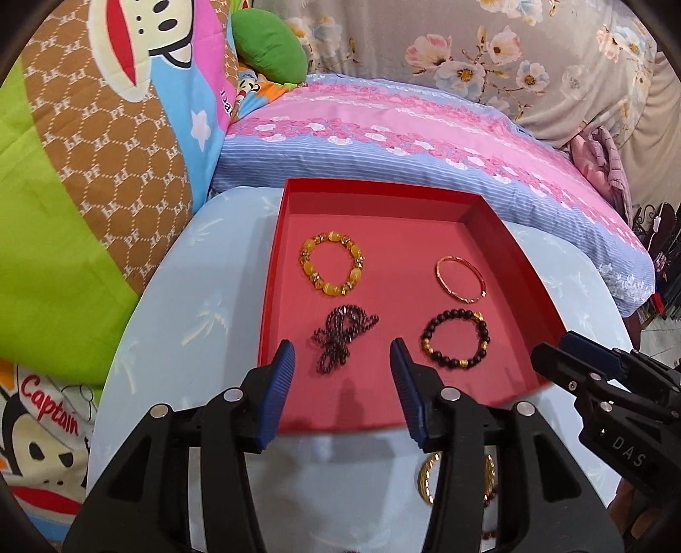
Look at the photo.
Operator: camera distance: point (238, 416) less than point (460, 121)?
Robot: yes
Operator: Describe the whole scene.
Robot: A black gripper reaches towards a shallow red tray holding several pieces of jewellery, set on a pale blue patterned surface. Behind it is a bed with pink and blue floral bedding and a flowery curtain, and a colourful cartoon-print fabric item is on the left.
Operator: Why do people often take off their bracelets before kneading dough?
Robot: They take them off so that dough doesn't stick to them and the bracelets don't get dirty or damaged.
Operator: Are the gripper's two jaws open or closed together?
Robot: Open, with a gap between them
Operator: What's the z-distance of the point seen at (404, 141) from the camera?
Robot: about 0.414 m
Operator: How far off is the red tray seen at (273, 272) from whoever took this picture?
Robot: about 0.188 m
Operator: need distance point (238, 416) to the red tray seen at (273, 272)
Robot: about 0.129 m
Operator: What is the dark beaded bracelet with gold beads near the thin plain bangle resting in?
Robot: It is resting in the red tray.
